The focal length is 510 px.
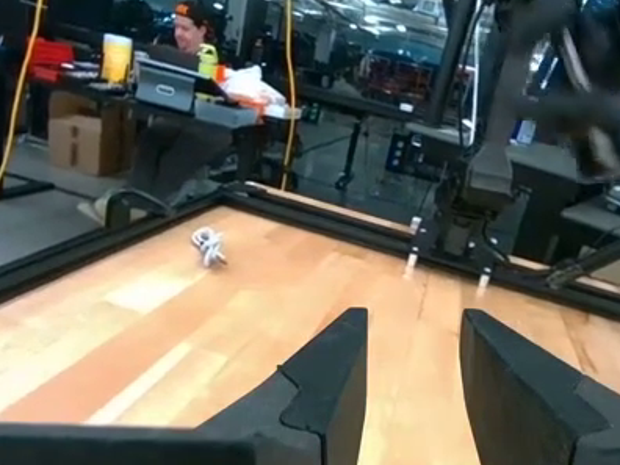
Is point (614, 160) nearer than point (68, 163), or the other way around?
point (614, 160)

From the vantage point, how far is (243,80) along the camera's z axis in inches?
89.06

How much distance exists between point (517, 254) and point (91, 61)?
1.940m

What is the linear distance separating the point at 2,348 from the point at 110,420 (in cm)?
11.2

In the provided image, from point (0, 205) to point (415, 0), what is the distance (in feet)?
8.818

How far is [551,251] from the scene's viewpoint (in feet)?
3.617

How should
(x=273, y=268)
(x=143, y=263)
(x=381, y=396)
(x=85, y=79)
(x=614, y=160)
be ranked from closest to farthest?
1. (x=614, y=160)
2. (x=381, y=396)
3. (x=143, y=263)
4. (x=273, y=268)
5. (x=85, y=79)

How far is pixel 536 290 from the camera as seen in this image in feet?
2.289

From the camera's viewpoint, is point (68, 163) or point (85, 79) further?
point (68, 163)

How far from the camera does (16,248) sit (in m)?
2.152

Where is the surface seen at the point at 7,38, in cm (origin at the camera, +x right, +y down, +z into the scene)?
(-110.4, -71.3, 200.2)

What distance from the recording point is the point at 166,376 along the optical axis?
0.393 meters

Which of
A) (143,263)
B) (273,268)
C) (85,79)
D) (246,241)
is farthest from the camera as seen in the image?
(85,79)

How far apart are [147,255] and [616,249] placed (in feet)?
2.049

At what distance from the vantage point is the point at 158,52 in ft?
6.743

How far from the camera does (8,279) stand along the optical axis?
460 mm

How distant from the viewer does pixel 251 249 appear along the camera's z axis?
66.7cm

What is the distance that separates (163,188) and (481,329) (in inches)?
102.04

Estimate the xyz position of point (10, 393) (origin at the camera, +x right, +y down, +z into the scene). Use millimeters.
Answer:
(-193, 105, 348)

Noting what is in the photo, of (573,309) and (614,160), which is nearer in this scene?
(614,160)

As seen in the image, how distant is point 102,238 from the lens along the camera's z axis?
58.0cm

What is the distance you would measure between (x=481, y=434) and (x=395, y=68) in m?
3.587

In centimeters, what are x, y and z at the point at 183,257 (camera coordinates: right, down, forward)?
(-14.3, 2.9, 60.4)
